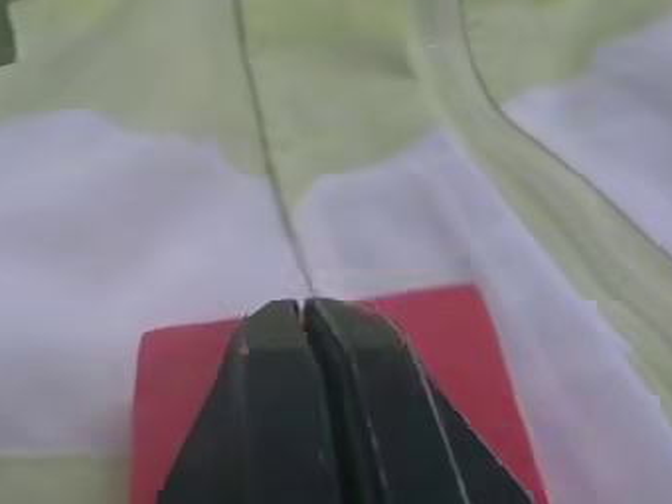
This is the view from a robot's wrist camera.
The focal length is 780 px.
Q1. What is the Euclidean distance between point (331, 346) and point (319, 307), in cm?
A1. 0.9cm

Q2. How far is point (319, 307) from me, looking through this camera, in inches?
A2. 3.4in

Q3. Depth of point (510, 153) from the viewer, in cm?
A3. 18.4cm

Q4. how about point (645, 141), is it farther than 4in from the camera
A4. yes

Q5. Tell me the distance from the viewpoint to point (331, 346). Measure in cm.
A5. 7.7cm

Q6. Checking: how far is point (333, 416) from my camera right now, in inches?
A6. 2.7in

